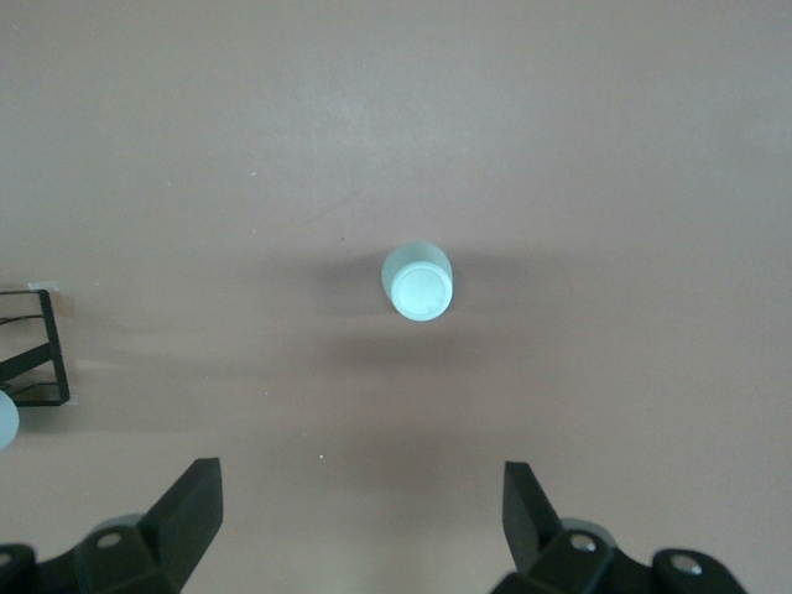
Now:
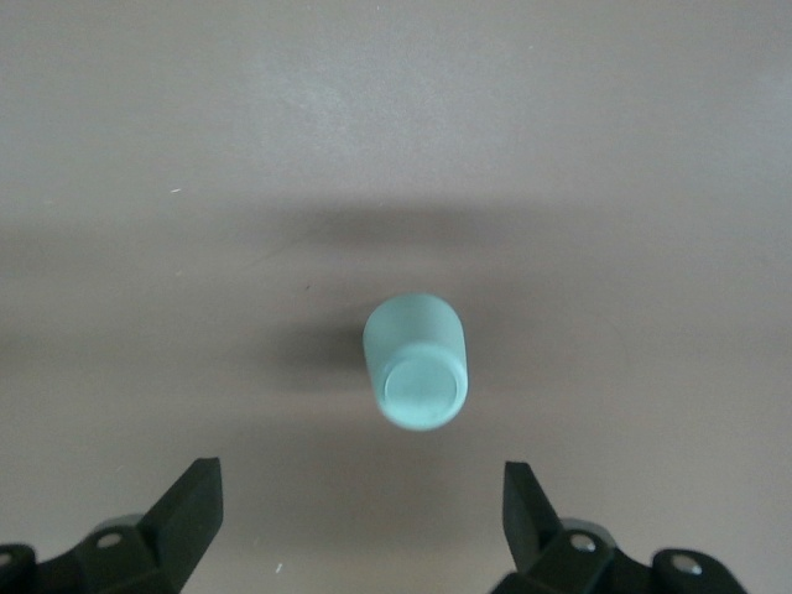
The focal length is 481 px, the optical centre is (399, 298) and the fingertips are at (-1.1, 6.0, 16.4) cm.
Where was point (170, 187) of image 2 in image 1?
[248, 171]
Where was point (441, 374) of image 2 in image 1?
[433, 280]
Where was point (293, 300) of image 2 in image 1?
[333, 248]
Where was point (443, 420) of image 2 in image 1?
[435, 313]
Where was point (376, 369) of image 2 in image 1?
[390, 282]
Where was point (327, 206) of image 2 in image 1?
[356, 182]
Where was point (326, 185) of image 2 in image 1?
[355, 167]
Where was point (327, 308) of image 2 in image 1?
[357, 253]
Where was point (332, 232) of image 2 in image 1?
[360, 200]
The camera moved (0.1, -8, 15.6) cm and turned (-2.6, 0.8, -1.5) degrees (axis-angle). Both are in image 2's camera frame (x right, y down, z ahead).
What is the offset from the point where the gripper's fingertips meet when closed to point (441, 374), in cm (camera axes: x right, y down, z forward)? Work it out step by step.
Match in image 1: (433, 280)
Lens distortion: small
With the camera's turn undone = (433, 280) rotated by (2.6, -0.8, 1.5) degrees = (427, 259)
Disparity in y = 259 - 374 = -115 px
Pixels from centre = 259 - 298 = -39 px
Depth = (focal length × move down - pixels from centre × move ahead) / disparity = (481 × (-8) - (-39) × 15.6) / (-115) = (-3848 - (-608.4)) / (-115) = -3239.6 / (-115) = 28.2 cm
Right of the camera = (x - centre x) × depth / focal length = (441 - 399) × 28.2 / 481 = 2.5 cm
Down from the camera = (y - centre y) × depth / focal length = (374 - 298) × 28.2 / 481 = 4.5 cm
From the fingertips = (right, down, depth) - fingertips = (2.5, 4.5, 28.2) - (-1.1, 6.0, 16.4) = (3.6, -1.5, 11.8) cm
If I closed now, would that point be between the fingertips? no
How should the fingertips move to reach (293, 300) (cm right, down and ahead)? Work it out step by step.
Match in image 1: (333, 248)
Lens distortion: small
With the camera's turn undone = (333, 248) rotated by (2.6, -0.8, 1.5) degrees = (327, 224)
Disparity in y = 224 - 300 = -76 px
Pixels from centre = 224 - 298 = -74 px
Depth = (focal length × move down - pixels from centre × move ahead) / disparity = (481 × (-8) - (-74) × 15.6) / (-76) = (-3848 - (-1154.4)) / (-76) = -2693.6 / (-76) = 35.4 cm
Right of the camera = (x - centre x) × depth / focal length = (293 - 399) × 35.4 / 481 = -7.8 cm
Down from the camera = (y - centre y) × depth / focal length = (300 - 298) × 35.4 / 481 = 0.1 cm
From the fingertips = (right, down, depth) - fingertips = (-7.8, 0.1, 35.4) - (-1.1, 6.0, 16.4) = (-6.7, -5.9, 19.0) cm
If I closed now, would that point be between the fingertips? no
